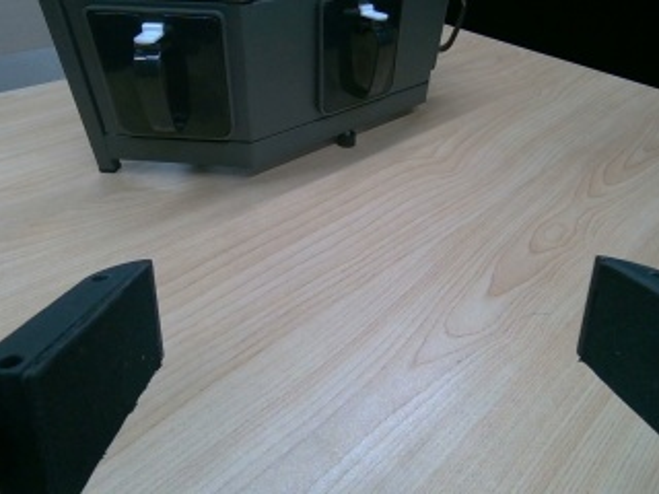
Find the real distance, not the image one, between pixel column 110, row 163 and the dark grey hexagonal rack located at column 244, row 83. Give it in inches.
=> It's about 5.6 inches.
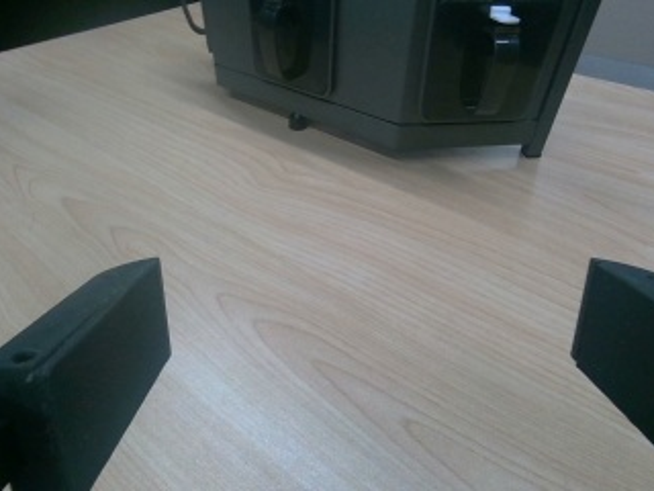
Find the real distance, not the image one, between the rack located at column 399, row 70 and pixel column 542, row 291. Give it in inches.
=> It's about 7.2 inches.
